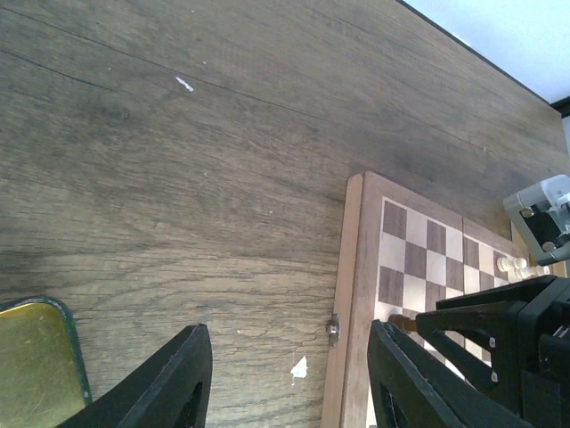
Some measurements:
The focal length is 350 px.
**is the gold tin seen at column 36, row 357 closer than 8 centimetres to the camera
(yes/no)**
No

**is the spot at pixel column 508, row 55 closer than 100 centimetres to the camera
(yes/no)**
Yes

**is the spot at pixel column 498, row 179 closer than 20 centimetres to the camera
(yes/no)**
No

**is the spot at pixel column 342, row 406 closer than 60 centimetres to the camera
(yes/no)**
Yes

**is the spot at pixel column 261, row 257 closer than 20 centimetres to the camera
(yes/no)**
No

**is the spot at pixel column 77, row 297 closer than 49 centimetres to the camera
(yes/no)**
Yes

